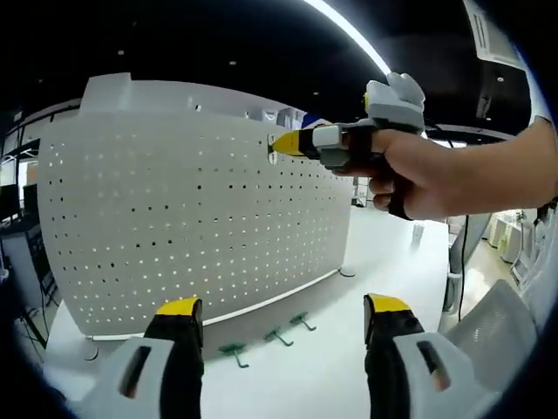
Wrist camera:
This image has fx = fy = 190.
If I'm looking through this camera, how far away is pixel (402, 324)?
Its depth is about 6.5 centimetres.
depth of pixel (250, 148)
About 29.3 centimetres from the camera.
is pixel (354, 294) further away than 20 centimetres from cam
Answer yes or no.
Yes
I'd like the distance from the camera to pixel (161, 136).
I'd say 20.0 centimetres.
